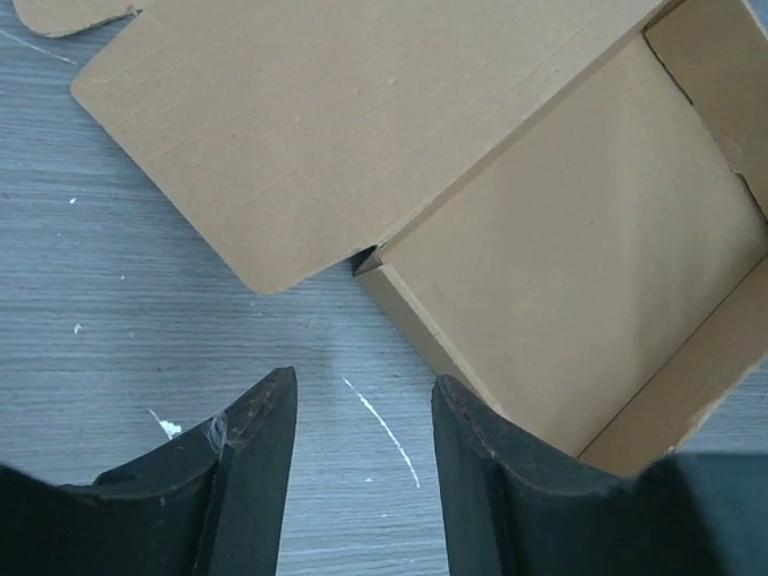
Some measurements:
Distance from the claw tips to the box @ column 560, row 168 is estimated at 9 inches.
